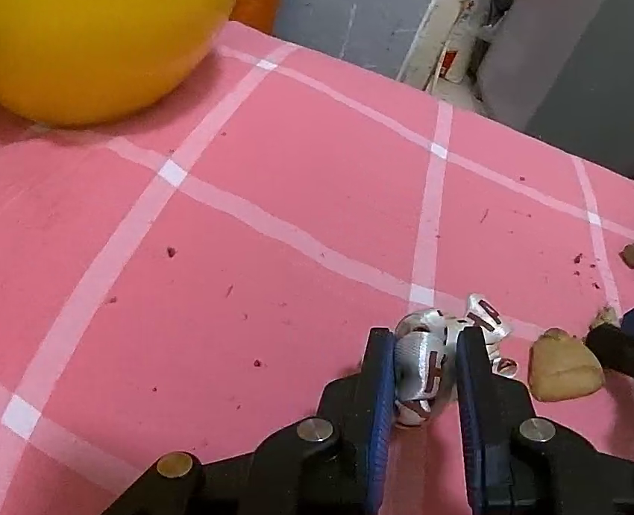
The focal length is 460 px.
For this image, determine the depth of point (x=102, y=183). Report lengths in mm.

152

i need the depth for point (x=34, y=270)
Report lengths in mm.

122

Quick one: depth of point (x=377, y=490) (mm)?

71

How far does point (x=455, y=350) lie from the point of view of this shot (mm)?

116

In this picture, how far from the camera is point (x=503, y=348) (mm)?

161

